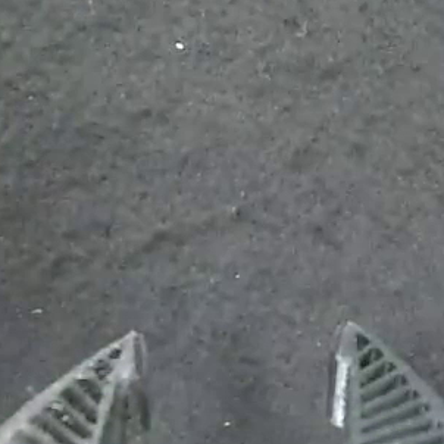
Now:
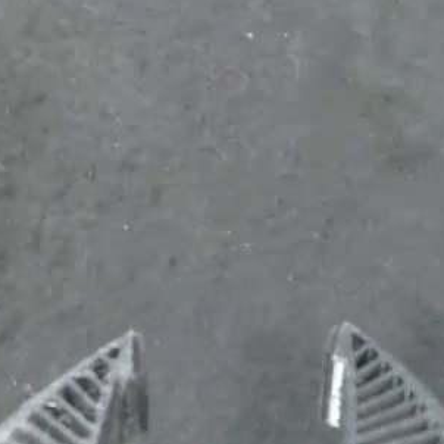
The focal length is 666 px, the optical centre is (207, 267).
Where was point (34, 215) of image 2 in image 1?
[379, 184]
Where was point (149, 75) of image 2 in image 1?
out of view
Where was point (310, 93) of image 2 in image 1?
out of view
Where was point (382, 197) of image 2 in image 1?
out of view
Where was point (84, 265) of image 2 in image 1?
[414, 253]
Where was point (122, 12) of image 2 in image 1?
out of view
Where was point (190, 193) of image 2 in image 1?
out of view
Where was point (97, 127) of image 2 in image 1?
out of view
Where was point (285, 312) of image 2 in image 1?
out of view
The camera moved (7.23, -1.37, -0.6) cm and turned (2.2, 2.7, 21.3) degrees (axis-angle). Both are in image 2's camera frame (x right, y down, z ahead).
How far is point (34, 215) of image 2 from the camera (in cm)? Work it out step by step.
Match in image 1: (379, 184)
Lens distortion: small
Without the rotation = (379, 184) rotated by (-2.2, -2.7, -21.3) degrees = (309, 160)
Disparity in x = 309 - 34 = 275 px
Pixels from centre = 309 - 207 = 102 px
Depth = (focal length * move right - pixels from centre * move ahead) / disparity = (666 * 7.23 - 102 * (-0.6)) / 275 = (4815.18 - (-61.2)) / 275 = 4876.38 / 275 = 17.7 cm
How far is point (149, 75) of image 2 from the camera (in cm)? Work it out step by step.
Match in image 1: out of view, so can't triangulate
Depth: about 19.1 cm
